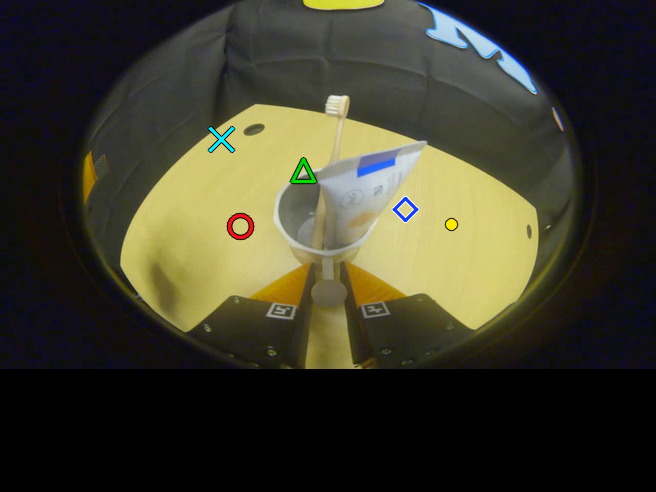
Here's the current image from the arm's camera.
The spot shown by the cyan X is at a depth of 43.7 cm.
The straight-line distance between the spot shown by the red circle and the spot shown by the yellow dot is 44.4 cm.
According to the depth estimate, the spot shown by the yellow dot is 28.8 cm from the camera.
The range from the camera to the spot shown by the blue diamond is 31.2 cm.
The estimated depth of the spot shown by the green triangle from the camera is 36.1 cm.
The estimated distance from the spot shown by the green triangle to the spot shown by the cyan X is 33.9 cm.
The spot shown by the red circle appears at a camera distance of 27.1 cm.
